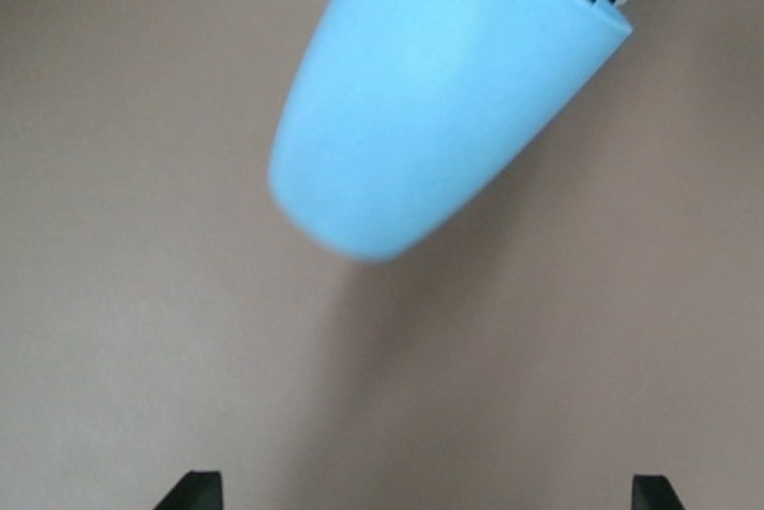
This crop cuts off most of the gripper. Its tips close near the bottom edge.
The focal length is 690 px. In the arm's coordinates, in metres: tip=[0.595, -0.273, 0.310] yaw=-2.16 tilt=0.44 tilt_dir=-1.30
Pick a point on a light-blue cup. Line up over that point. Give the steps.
Light-blue cup: at (451, 47)
Going straight down, the gripper lands at: (321, 431)
Gap right in the picture ~ 0.018 m
Gap up in the picture ~ 0.138 m
Picture right, in the arm's axes = (cos(yaw), sin(yaw)) = (cos(-2.16), sin(-2.16)) = (-0.556, -0.831)
Picture up, in the arm's axes = (-sin(yaw), cos(yaw)) = (0.831, -0.556)
Move = gap right * picture right + gap up * picture up = 0.018 * (-0.556, -0.831) + 0.138 * (0.831, -0.556) = (0.105, -0.092) m
Goal = tip + move = (0.595, -0.273) + (0.105, -0.092) = (0.700, -0.365) m
Length of the move = sqrt(0.105**2 + (-0.092)**2) = 0.140 m
Lined up before moving (within 0.02 m)? 0.140 >= 0.02, so no
